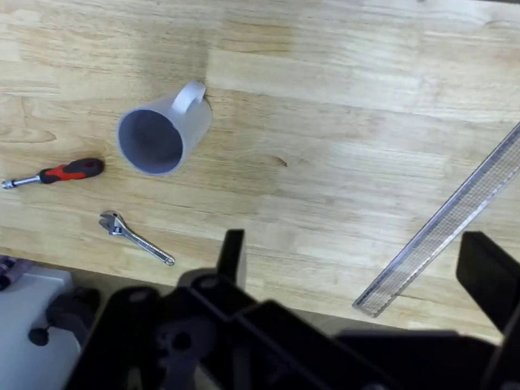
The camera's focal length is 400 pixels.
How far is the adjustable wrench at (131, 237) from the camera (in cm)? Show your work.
Actual size ≈ 12.7 cm
Edges: (101, 213), (159, 260)
Apparent size = √((159 - 101)² + (260 - 213)²) = 75 px
Distance = focal length × actual size / apparent size = 400 × 12.7 / 75 = 67.7 cm
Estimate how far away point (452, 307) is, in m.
0.652
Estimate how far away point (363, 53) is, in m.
0.497
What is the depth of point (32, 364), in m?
1.550
